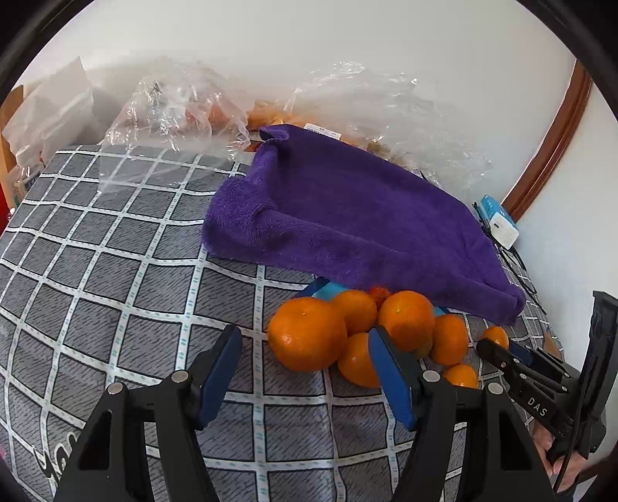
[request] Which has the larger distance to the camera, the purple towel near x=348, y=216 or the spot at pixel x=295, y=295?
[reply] the purple towel near x=348, y=216
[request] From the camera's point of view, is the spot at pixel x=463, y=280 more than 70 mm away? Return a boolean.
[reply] true
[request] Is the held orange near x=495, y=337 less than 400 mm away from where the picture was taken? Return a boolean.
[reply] true
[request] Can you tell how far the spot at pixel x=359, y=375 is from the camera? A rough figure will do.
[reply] 122 mm
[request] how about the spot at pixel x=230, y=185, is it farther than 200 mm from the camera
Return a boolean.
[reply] false
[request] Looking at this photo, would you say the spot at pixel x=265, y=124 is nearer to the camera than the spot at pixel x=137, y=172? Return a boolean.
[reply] false
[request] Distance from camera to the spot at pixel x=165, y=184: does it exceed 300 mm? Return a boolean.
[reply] false
